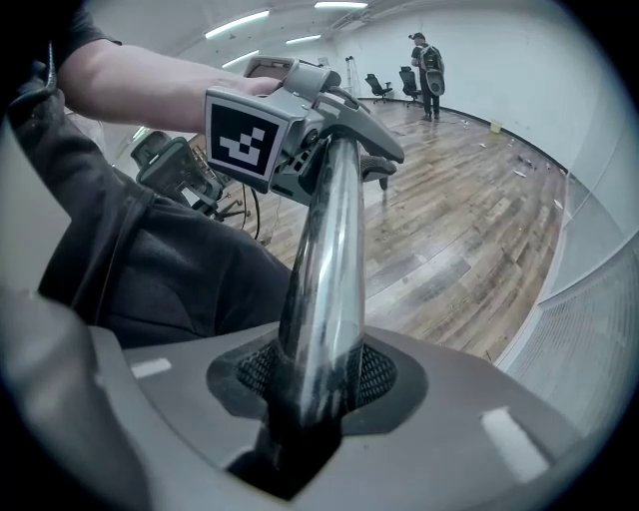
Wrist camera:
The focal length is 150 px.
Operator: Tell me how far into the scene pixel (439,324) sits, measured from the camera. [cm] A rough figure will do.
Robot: 60
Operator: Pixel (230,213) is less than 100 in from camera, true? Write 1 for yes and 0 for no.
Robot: 1
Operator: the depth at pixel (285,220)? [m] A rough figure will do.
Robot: 1.35
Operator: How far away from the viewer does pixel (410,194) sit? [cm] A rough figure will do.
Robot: 109
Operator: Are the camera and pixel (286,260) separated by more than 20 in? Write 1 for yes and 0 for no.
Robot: 1
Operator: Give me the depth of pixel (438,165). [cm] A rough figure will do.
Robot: 120
